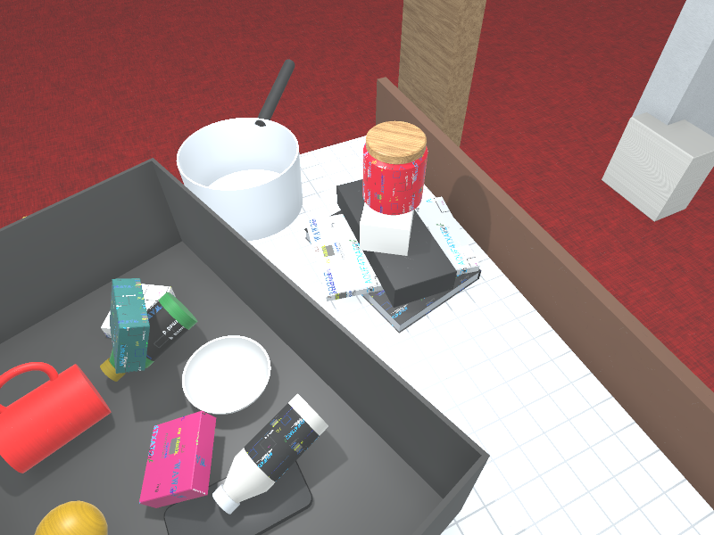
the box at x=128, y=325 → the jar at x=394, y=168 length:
36.5 cm
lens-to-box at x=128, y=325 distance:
55.1 cm
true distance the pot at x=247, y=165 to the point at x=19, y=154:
184.1 cm
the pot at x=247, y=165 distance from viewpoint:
96.5 cm
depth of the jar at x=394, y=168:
63.9 cm
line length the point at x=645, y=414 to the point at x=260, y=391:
48.0 cm
